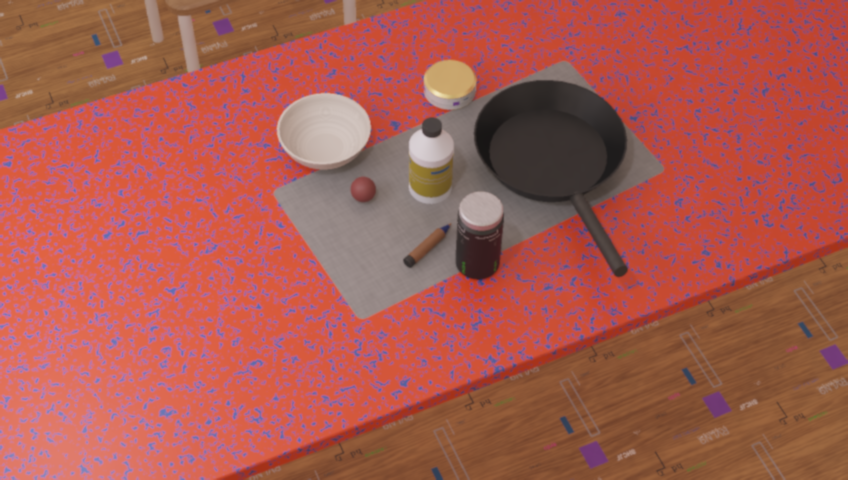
From this photo, how wide is the bottle (feet)? Just the number. -> 0.2
What's the z-distance of the bottle from the camera (feet)? Just the number. -> 6.7
Estimate the camera's range to the pan. Report lengths in feet. Just the number. -> 7.2
distance camera the marker
Report lengths in feet. Just the number. -> 6.8
